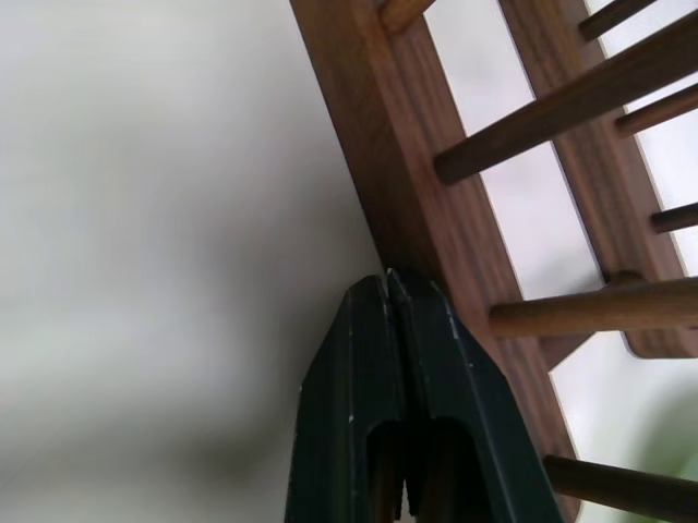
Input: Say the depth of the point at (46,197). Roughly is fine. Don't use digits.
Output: seventy-eight millimetres
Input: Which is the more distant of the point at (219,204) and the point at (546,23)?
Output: the point at (546,23)
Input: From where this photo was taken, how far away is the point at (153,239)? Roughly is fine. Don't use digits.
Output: eighty-five millimetres
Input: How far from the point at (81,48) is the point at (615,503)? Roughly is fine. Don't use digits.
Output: one hundred forty-two millimetres
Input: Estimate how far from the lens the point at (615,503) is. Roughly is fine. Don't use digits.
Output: eighty-six millimetres
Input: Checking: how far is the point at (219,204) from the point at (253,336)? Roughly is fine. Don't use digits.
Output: twenty-nine millimetres
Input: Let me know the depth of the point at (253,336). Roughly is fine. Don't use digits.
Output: ninety-one millimetres
